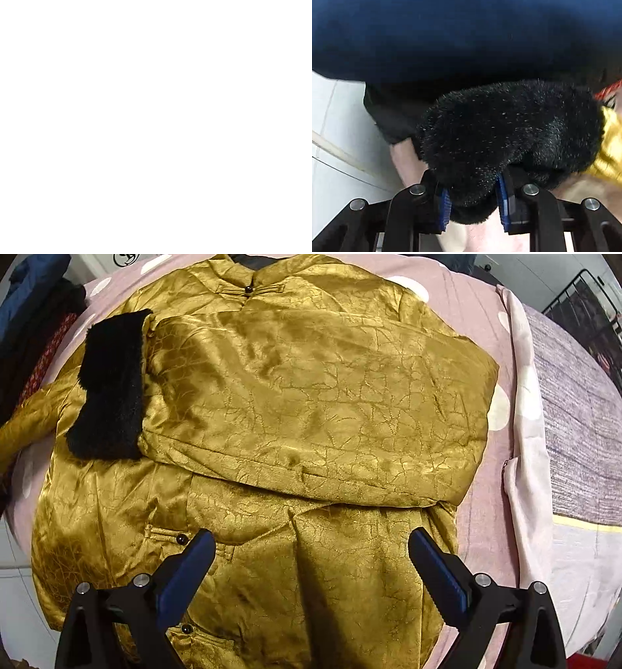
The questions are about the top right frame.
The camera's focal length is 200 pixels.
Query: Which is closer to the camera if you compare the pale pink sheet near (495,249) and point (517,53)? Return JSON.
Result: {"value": "point (517,53)"}
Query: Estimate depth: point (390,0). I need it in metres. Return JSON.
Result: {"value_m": 0.068}
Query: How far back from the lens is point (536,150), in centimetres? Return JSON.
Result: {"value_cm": 9.3}
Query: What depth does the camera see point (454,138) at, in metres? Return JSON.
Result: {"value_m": 0.085}
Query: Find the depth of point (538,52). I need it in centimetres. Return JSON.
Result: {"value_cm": 9.4}
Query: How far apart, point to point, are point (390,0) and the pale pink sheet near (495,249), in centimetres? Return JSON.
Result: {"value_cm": 27.9}
